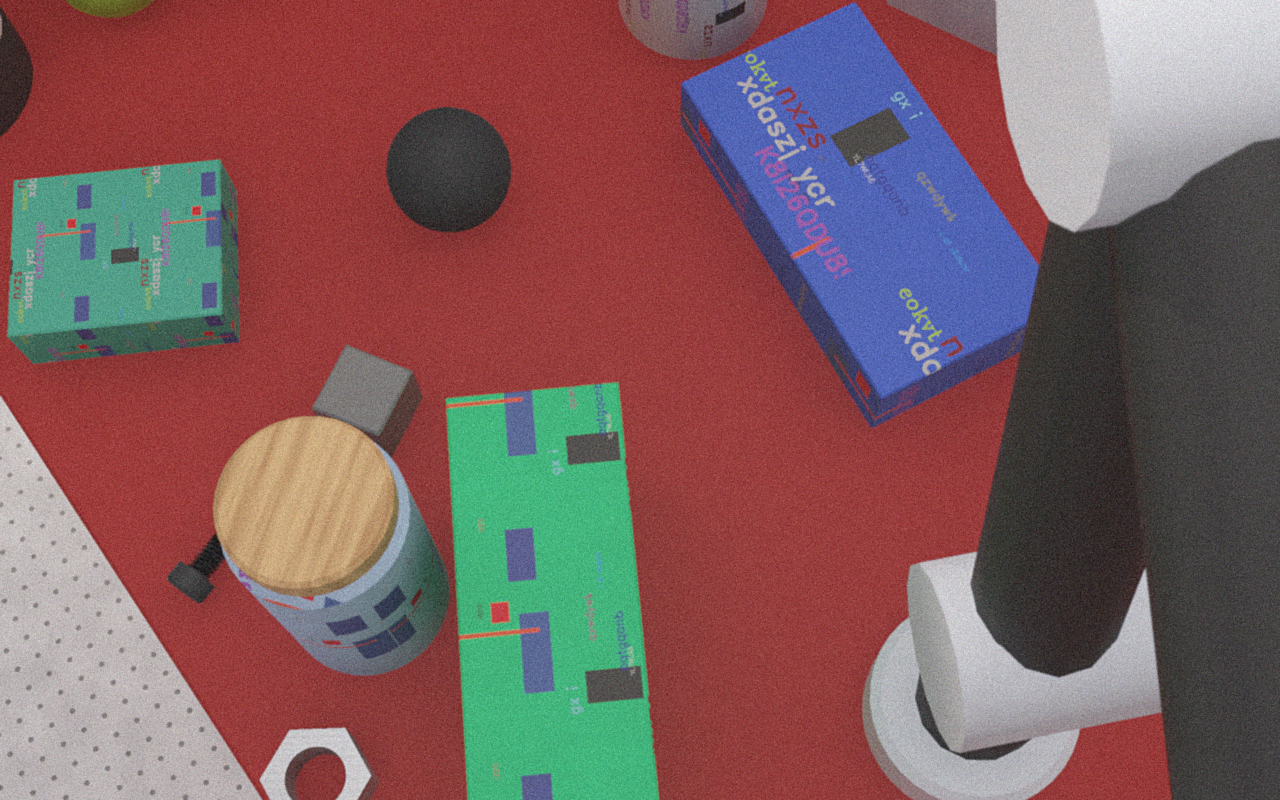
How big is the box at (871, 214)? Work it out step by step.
Physical span ≈ 18.1 cm
Opposite edges: (765, 44), (972, 375)
Apparent span = √((972 - 765)² + (375 - 44)²) = 390 px
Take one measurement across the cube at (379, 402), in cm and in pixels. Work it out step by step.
Physical span ≈ 4.1 cm
Opposite edges: (329, 375), (411, 419)
Apparent span = √((411 - 329)² + (419 - 375)²) = 93 px
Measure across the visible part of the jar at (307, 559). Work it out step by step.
Physical span ≈ 6.5 cm
Opposite edges: (248, 589), (416, 505)
Apparent span = √((416 - 248)² + (589 - 505)²) = 188 px
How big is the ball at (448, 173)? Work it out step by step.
Physical span ≈ 5.5 cm
Opposite edges: (448, 107), (448, 232)
Apparent span = 232 - 107 = 125 px
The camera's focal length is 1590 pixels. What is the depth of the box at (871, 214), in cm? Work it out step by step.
Depth = focal length · physical span / apparent span = 1590 · 18.1 / 390 = 73.8 cm
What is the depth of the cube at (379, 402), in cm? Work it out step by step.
Depth = focal length · physical span / apparent span = 1590 · 4.1 / 93 = 70.1 cm
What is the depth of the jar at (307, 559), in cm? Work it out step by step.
Depth = focal length · physical span / apparent span = 1590 · 6.5 / 188 = 55.0 cm
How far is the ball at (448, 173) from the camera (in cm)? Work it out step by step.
Depth = focal length · physical span / apparent span = 1590 · 5.5 / 125 = 70.0 cm
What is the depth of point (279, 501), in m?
0.553
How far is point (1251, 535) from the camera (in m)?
0.306
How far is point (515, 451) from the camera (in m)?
0.592
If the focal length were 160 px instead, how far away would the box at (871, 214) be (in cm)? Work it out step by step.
Depth = focal length · physical span / apparent span = 160 · 18.1 / 390 = 7.4 cm
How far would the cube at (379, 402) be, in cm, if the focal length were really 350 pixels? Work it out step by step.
Depth = focal length · physical span / apparent span = 350 · 4.1 / 93 = 15.4 cm
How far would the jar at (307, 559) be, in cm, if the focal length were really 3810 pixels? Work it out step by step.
Depth = focal length · physical span / apparent span = 3810 · 6.5 / 188 = 131.7 cm
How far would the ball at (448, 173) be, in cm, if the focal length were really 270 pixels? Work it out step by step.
Depth = focal length · physical span / apparent span = 270 · 5.5 / 125 = 11.9 cm
